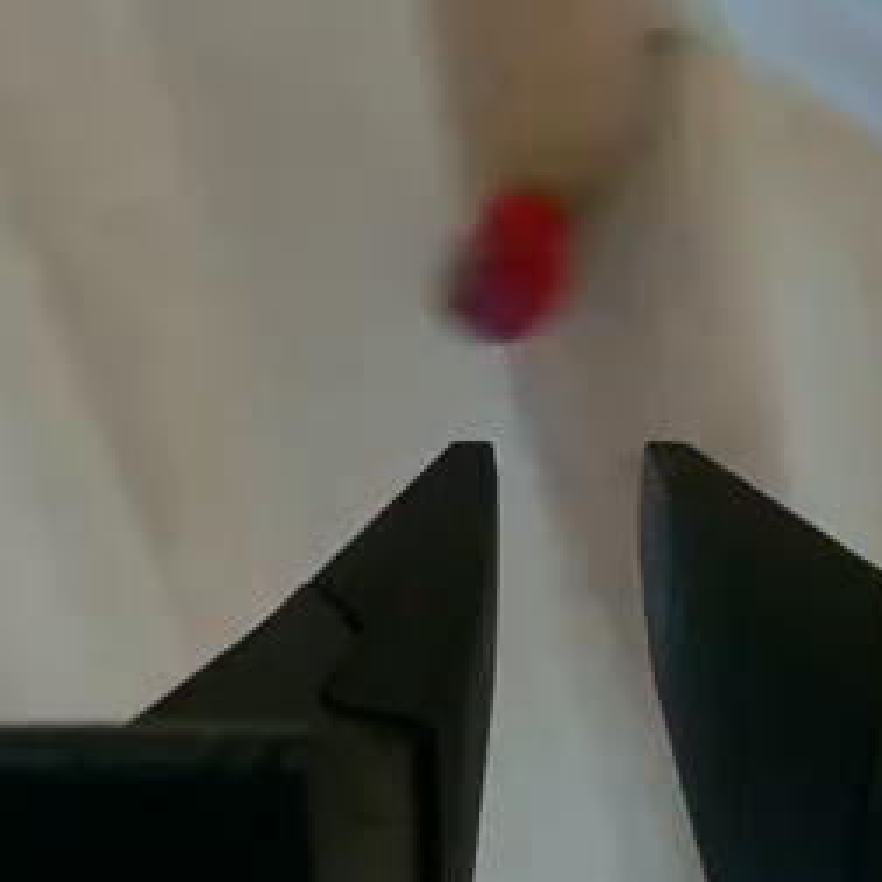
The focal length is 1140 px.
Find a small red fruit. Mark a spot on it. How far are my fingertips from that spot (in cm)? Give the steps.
Where the fingertips would meet: pixel (590, 503), depth: about 11.0 cm
Small red fruit: pixel (505, 264), depth: about 17.5 cm
Ahead = object depth - fingertip depth = 17.5 - 11.0 = 6.5 cm
Right of the fingertips: about -0.7 cm
Down from the fingertips: about -2.5 cm
Total distance = sqrt(ahead^2 + right^2 + down^2) = sqrt(6.5^2 + (-0.7)^2 + (-2.5)^2) = 7.0 cm
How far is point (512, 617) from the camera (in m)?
0.210
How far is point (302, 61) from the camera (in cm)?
17.6
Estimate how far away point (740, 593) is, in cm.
7.6
